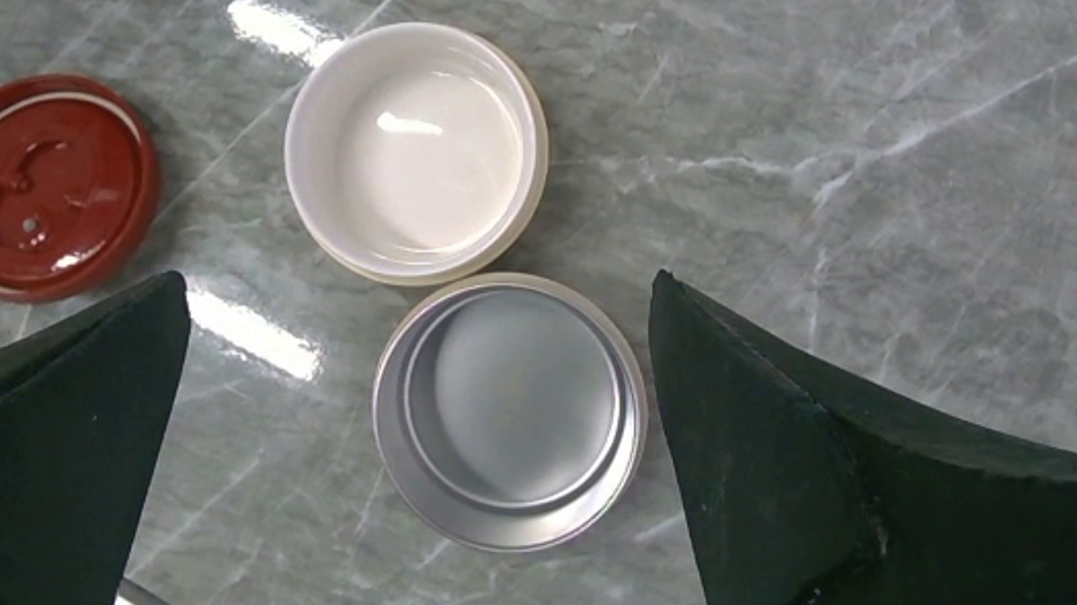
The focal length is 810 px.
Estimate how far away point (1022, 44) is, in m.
0.363
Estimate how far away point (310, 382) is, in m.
0.399
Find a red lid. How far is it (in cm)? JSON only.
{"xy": [37, 199], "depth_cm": 40.7}
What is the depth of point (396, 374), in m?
0.356
